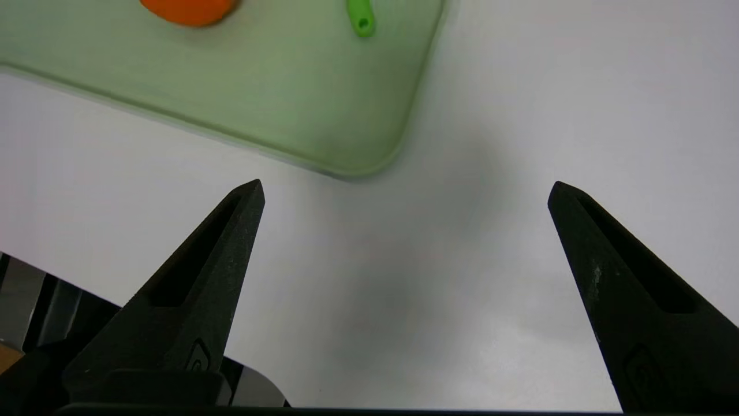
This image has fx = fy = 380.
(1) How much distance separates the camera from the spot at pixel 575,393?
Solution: Maybe 210mm.
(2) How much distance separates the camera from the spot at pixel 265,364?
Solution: Maybe 250mm.
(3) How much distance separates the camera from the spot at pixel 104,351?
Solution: Maybe 63mm.
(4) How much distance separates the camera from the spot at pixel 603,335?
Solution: Maybe 88mm.
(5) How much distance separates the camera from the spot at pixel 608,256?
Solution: Maybe 85mm.
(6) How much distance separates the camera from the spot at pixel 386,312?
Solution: Maybe 234mm.
